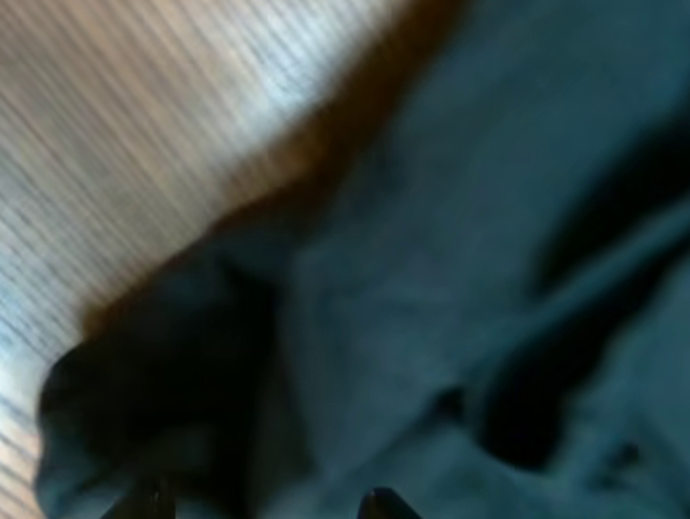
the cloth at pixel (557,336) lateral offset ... right: 9 centimetres
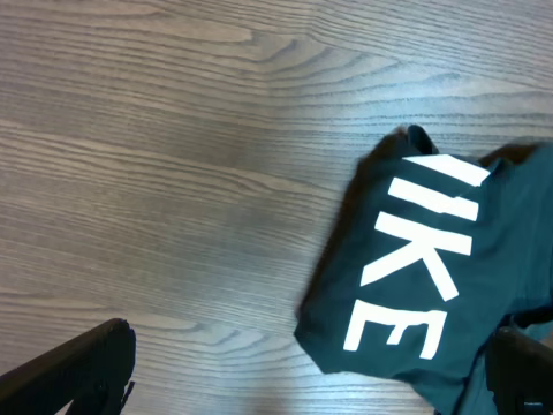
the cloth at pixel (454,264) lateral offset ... right: 12 centimetres
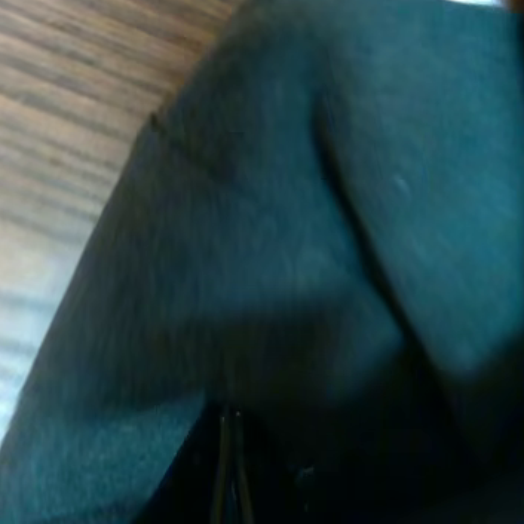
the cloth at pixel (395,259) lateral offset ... right: 3 centimetres
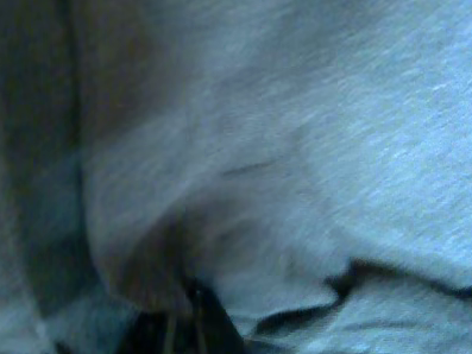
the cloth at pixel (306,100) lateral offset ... right: 3 centimetres
